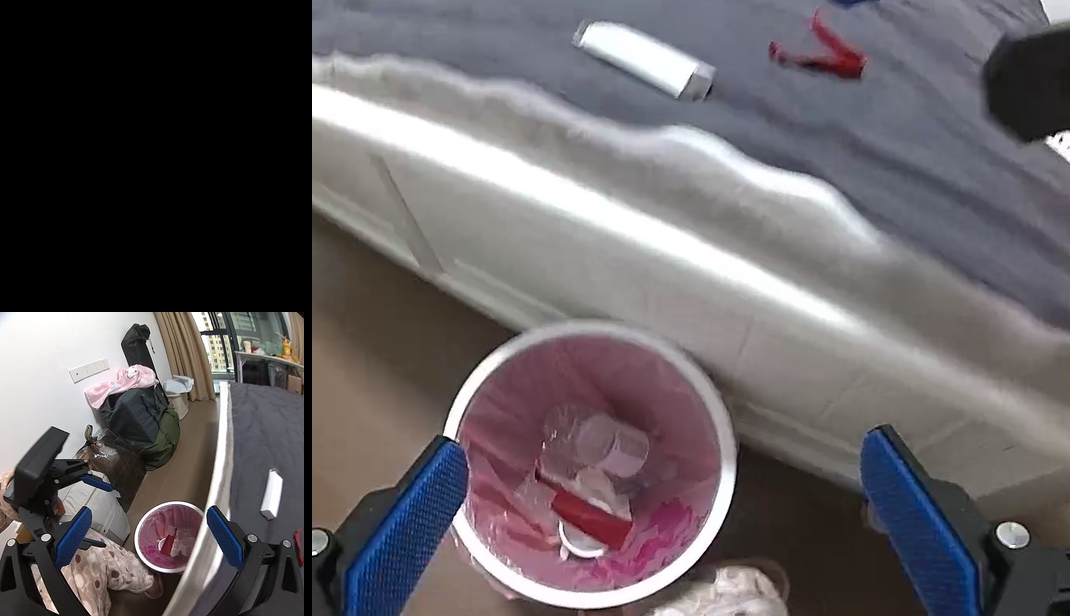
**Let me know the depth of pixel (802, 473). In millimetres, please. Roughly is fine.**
663

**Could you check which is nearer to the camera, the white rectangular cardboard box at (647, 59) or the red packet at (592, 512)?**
white rectangular cardboard box

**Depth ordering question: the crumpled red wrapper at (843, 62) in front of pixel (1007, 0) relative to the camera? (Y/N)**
Y.

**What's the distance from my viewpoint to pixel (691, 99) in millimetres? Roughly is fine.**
319

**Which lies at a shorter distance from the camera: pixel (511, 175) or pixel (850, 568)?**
pixel (511, 175)

